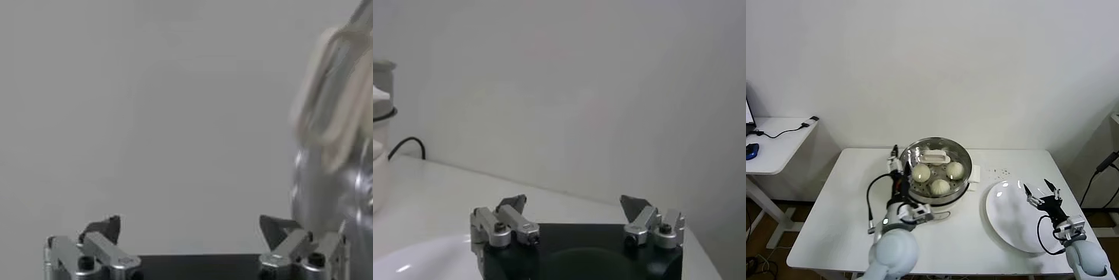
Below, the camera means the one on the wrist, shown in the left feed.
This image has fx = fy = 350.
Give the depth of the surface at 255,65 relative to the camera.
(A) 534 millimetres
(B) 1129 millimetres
(A) 534 millimetres
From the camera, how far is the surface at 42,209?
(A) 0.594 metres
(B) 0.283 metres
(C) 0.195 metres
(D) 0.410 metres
(A) 0.594 metres
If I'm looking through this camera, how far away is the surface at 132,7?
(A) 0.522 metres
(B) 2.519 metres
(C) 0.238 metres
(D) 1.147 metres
(A) 0.522 metres
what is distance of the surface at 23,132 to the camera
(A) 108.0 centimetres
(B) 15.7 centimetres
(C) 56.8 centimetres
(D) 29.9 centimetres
(C) 56.8 centimetres
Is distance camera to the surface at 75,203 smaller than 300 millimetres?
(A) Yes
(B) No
(B) No
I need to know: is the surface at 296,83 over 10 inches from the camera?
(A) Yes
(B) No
(A) Yes
